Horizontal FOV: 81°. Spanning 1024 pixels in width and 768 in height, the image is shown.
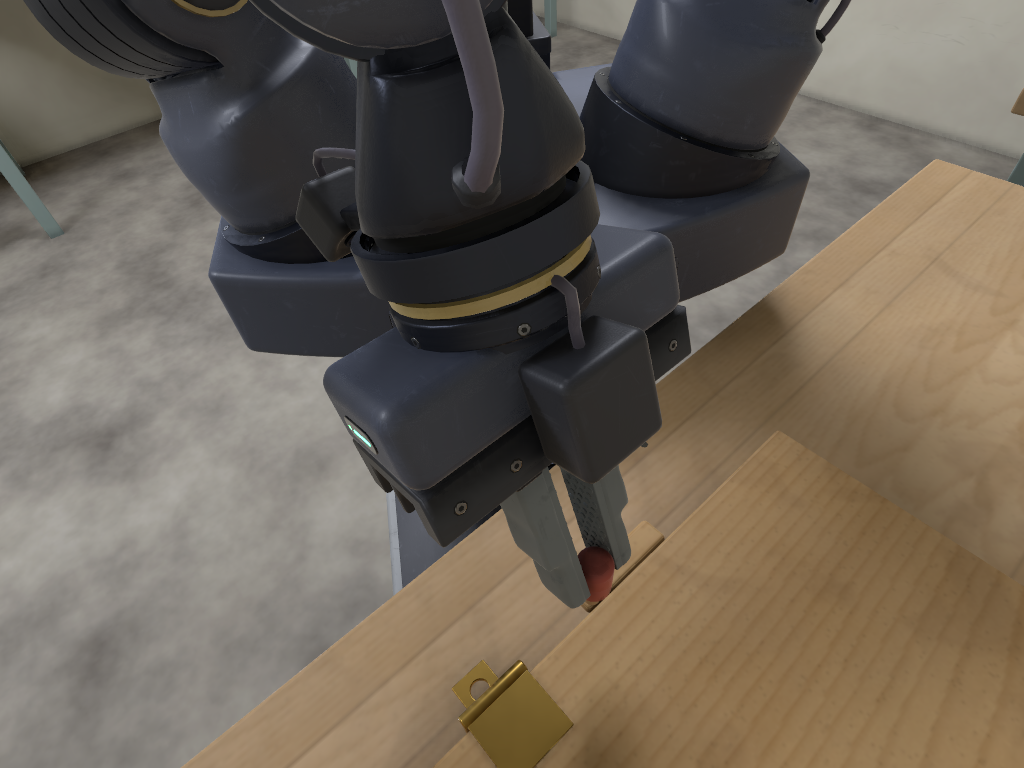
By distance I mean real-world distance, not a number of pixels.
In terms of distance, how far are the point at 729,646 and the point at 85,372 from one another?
1962 mm

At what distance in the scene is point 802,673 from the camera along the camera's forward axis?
0.900ft

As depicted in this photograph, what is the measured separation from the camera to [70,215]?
7.596 feet

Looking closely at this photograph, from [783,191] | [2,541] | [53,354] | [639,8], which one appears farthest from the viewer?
[53,354]

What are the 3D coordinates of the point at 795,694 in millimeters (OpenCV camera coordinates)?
(127, 139, 269)

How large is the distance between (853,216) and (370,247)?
2.214 m

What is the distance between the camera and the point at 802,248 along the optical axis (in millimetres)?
1892

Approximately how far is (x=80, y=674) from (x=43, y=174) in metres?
2.333

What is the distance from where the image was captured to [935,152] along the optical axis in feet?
7.289

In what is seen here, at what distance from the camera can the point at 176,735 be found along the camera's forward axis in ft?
3.524

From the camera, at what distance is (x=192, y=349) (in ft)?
5.766

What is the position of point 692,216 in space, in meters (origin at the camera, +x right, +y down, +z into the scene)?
(0.130, -0.121, 0.432)

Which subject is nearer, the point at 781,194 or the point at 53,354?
the point at 781,194

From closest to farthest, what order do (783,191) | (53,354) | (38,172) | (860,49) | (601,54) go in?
(783,191)
(53,354)
(860,49)
(38,172)
(601,54)

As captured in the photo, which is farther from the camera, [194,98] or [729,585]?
[194,98]

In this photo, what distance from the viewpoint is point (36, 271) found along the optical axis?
207.7 cm

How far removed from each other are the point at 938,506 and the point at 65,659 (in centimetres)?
147.1

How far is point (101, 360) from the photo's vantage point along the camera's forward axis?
5.744ft

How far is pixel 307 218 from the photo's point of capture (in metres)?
0.226

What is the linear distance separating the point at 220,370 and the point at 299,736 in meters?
1.548

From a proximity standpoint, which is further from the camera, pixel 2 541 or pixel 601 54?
pixel 601 54

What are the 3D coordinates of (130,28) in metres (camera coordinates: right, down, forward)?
(-0.199, -0.185, 0.312)

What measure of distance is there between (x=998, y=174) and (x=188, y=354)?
2.745m
